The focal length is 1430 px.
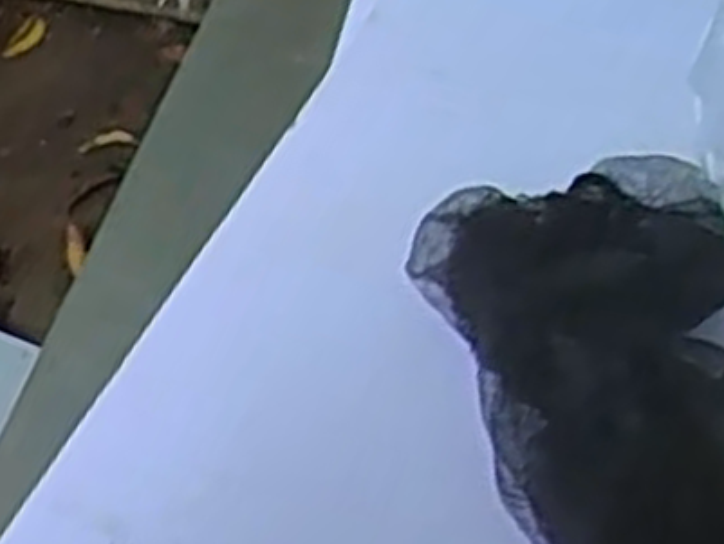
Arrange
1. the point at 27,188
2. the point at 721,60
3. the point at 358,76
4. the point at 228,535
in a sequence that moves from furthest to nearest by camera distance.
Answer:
the point at 27,188 > the point at 358,76 > the point at 721,60 > the point at 228,535

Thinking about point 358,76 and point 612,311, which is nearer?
point 612,311

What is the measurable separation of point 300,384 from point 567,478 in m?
0.111

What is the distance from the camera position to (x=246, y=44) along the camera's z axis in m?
0.721

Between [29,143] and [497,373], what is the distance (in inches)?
57.39

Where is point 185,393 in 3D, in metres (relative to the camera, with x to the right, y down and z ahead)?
(-0.066, 0.045, 0.541)

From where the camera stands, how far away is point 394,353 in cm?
53.5

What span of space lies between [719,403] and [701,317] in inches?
1.70

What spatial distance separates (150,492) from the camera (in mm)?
510

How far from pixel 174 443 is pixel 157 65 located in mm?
1549

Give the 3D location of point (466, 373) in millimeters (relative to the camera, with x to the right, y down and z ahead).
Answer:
(38, 37, 521)

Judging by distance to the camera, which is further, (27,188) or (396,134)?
(27,188)

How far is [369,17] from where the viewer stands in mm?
730

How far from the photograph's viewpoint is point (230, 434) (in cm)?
52.6

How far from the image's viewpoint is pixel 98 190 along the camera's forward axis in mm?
1815

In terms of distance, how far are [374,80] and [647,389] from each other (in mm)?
262

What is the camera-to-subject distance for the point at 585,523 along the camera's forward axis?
47.6 cm

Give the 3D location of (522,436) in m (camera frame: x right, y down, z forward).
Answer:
(0.055, 0.056, 0.490)

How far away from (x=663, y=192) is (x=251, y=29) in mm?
254

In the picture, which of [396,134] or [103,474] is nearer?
[103,474]

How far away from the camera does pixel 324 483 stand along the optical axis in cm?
50.6

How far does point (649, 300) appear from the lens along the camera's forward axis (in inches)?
19.90

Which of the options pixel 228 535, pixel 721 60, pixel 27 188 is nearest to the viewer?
pixel 228 535
